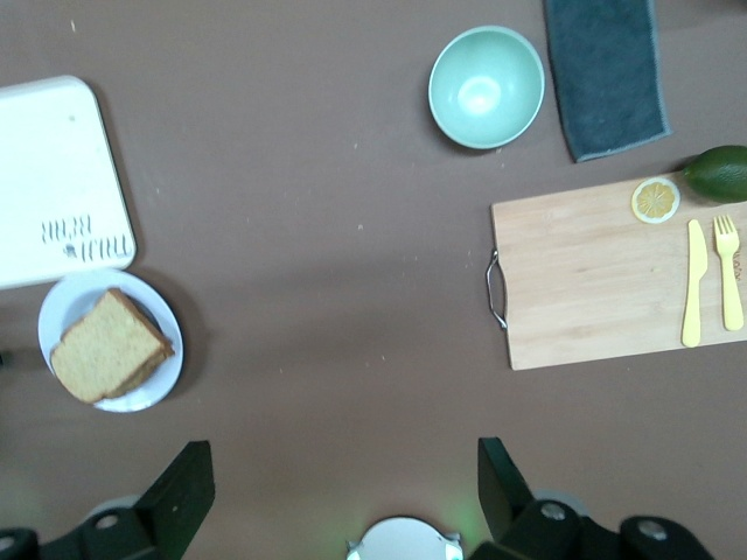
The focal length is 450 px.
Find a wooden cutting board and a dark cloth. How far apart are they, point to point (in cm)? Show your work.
Wooden cutting board: at (607, 274), depth ≈ 60.1 cm
Dark cloth: at (605, 72), depth ≈ 55.6 cm
Difference in the image plane ≈ 25.2 cm
Depth difference = 60.1 − 55.6 = 4.5 cm
Total distance = √(difference in the image plane² + depth difference²) = √(25.2² + 4.5²) = 25.6 cm
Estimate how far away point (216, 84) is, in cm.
60.5
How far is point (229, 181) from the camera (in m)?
0.63
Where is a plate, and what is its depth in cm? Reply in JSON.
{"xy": [64, 315], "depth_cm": 66.8}
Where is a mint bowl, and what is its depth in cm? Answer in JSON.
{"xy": [486, 86], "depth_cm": 56.7}
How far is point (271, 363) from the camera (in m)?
0.68
